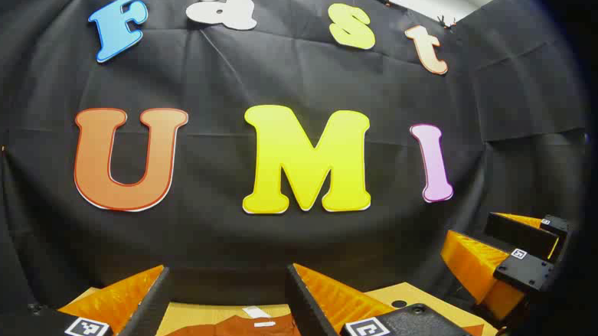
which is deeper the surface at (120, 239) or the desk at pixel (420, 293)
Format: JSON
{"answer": "desk at pixel (420, 293)"}

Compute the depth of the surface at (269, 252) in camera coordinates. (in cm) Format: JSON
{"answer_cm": 58.4}

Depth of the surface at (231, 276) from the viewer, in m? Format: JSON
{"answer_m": 0.560}

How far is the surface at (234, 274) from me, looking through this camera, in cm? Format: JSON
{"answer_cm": 56.1}

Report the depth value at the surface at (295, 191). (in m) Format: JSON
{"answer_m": 0.611}

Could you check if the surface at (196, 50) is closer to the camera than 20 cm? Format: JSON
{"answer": false}

